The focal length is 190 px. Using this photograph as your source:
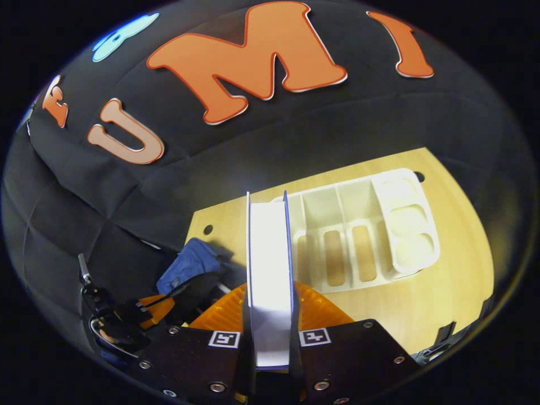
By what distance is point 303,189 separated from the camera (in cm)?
65.6

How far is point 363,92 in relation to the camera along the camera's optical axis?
0.318m

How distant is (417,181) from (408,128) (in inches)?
11.33

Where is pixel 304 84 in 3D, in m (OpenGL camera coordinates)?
(0.078, 0.294, -0.314)

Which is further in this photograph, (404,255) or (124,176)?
(124,176)

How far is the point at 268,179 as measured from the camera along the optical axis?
66.4 cm

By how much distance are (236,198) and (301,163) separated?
0.339 m

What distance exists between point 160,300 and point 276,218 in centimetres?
35.5

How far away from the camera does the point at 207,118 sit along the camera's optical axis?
0.386 metres

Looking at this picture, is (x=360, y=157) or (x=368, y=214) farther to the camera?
(x=360, y=157)

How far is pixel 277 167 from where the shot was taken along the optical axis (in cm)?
60.4

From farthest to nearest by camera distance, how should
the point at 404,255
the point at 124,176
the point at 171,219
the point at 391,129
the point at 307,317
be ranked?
the point at 171,219, the point at 124,176, the point at 391,129, the point at 404,255, the point at 307,317

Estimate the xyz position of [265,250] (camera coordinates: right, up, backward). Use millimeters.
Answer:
(-3, -41, -133)

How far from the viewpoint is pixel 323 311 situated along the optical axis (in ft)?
0.280

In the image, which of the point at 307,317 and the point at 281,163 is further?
the point at 281,163

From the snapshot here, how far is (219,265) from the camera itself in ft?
1.628

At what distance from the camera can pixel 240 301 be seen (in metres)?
0.106

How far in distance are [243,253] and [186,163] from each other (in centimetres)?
39.8

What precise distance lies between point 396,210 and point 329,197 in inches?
6.24

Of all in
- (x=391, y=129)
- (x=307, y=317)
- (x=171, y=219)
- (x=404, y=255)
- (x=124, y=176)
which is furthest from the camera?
(x=171, y=219)

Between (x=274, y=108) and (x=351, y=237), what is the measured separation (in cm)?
42.7

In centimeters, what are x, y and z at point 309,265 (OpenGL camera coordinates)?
(10.9, -19.2, -45.7)

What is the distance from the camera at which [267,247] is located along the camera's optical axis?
0.442ft
